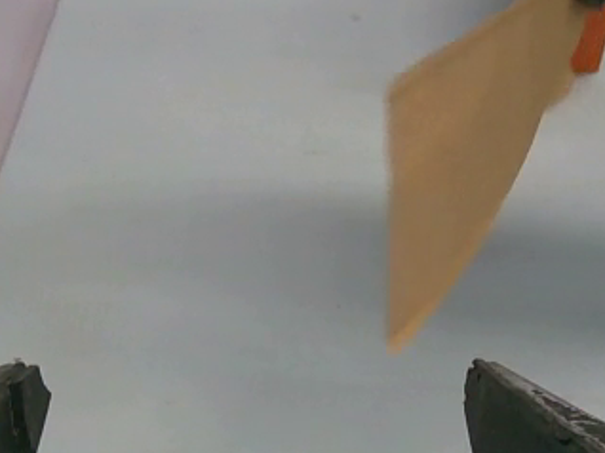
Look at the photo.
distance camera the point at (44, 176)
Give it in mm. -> 696 mm
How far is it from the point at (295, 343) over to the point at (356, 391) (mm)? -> 61 mm
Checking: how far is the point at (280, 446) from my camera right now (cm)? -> 54 cm
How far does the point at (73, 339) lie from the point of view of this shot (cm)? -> 62 cm
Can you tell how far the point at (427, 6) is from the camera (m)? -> 0.68 m
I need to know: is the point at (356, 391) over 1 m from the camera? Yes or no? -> no
